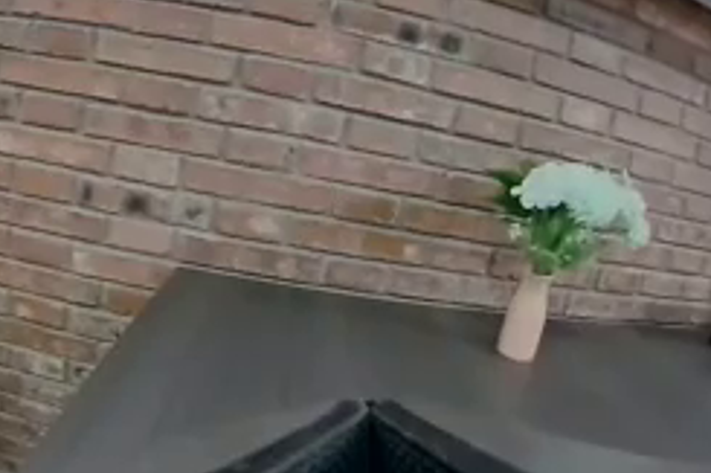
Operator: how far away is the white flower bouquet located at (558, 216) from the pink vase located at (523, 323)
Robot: ~17.7 cm
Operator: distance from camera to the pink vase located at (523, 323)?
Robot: ~58.2 cm
